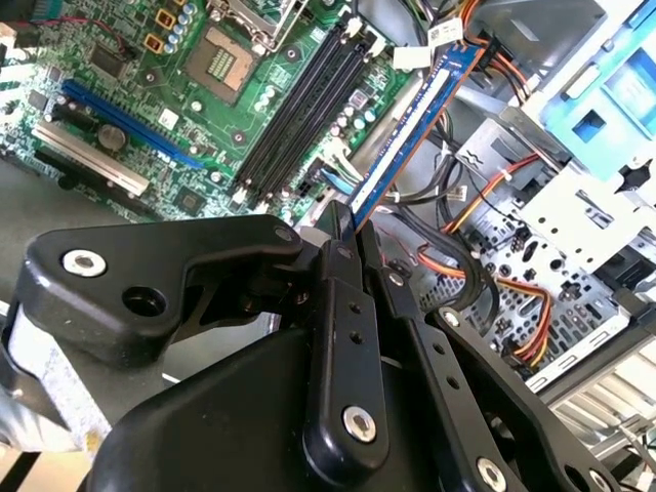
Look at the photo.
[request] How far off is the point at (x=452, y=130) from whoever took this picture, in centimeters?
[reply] approximately 29.5 centimeters
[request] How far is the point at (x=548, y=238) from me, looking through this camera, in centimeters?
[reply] approximately 20.7 centimeters
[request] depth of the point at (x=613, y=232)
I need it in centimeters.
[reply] approximately 20.6 centimeters
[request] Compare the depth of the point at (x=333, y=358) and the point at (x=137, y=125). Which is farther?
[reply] the point at (x=137, y=125)
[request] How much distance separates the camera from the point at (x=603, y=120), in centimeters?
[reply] approximately 17.1 centimeters
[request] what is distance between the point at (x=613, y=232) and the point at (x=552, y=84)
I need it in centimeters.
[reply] approximately 8.9 centimeters
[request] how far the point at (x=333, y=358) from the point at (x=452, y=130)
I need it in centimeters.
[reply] approximately 26.0 centimeters
